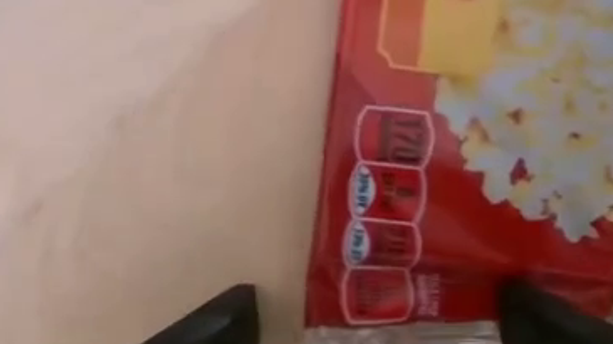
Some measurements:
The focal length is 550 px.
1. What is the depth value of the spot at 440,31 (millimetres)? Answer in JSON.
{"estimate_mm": 93}
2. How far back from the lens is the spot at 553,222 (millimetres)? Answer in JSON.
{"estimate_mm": 91}
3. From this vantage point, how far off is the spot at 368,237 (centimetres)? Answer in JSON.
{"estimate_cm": 9.0}
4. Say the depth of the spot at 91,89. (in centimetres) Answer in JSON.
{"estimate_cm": 10.4}
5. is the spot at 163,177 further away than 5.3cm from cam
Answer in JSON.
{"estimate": true}
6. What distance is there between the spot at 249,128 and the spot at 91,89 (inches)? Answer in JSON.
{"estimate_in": 1.2}
